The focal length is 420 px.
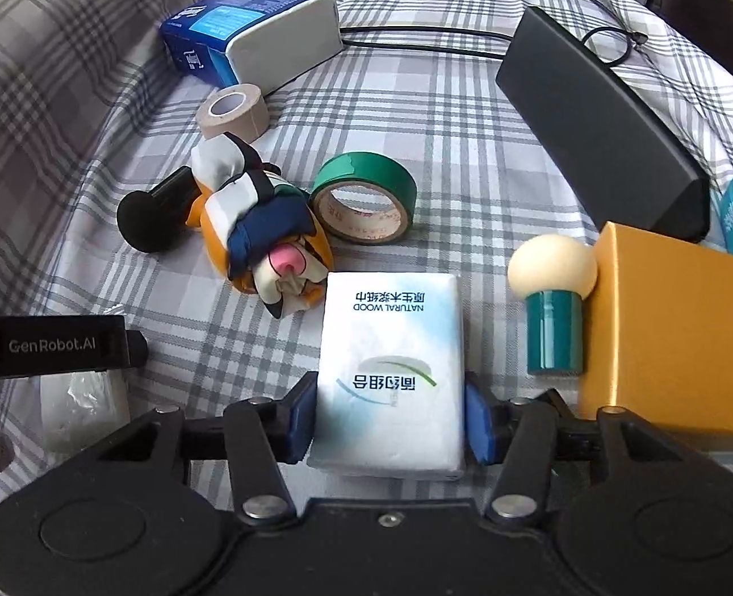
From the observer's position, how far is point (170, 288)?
214mm

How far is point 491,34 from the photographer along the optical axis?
293 mm

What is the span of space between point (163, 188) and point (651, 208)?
0.25 meters

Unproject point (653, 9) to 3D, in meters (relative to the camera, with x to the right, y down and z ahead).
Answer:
(0.611, -0.622, 0.600)

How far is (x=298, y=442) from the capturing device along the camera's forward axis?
0.337ft

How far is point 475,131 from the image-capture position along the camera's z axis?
239 mm

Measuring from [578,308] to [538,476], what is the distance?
108 millimetres

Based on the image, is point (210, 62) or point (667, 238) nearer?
point (667, 238)

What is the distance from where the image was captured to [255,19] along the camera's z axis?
0.25 metres

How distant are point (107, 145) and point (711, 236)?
0.41 m

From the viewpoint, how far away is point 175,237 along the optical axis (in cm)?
23.2

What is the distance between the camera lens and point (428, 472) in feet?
0.38

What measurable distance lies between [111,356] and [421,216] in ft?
0.51

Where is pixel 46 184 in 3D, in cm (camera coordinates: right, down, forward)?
(-24.1, -8.1, 24.3)

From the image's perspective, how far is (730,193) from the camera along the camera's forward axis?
181mm

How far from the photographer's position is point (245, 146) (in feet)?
0.66

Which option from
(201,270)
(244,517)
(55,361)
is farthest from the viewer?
(201,270)

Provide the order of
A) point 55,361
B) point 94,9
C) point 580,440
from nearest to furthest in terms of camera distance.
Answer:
point 580,440
point 55,361
point 94,9

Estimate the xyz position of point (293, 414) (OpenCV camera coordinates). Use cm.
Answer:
(-1.9, 3.0, 10.5)

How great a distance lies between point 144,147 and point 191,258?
0.470ft

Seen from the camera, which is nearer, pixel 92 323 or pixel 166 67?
pixel 92 323

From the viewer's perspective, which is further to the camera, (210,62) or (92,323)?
(210,62)

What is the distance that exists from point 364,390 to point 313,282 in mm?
66
